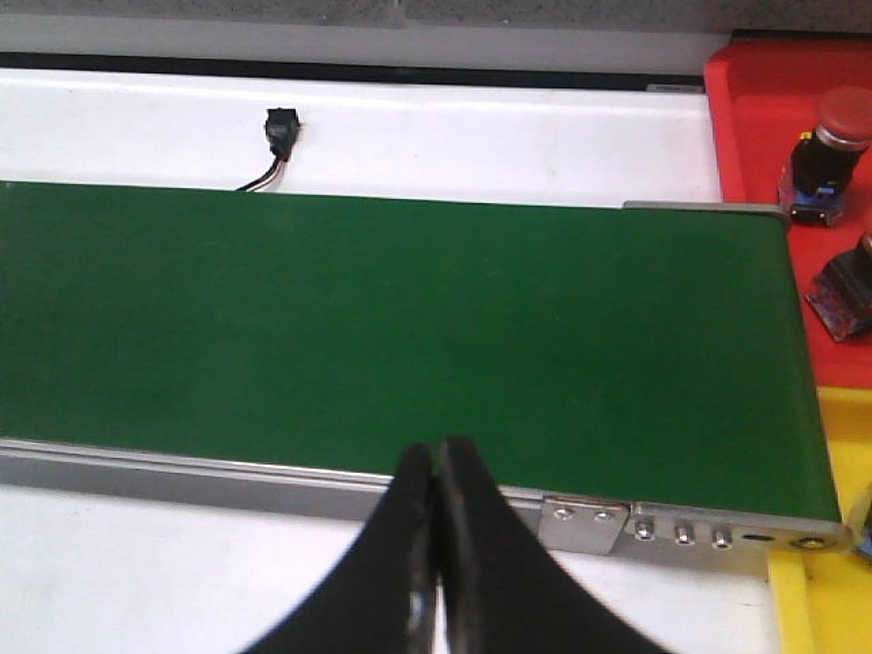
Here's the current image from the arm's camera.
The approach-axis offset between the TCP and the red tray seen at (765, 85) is 38.8 centimeters.
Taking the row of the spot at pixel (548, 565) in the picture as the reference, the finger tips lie above it.
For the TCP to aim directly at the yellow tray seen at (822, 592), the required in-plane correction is 16.8 centimeters right and 15.0 centimeters down.
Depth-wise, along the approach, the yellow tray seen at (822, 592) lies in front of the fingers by 14.0 centimeters.
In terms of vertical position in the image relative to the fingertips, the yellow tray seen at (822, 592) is further down.
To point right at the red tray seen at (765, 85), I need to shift 22.0 centimeters right and 5.3 centimeters up.
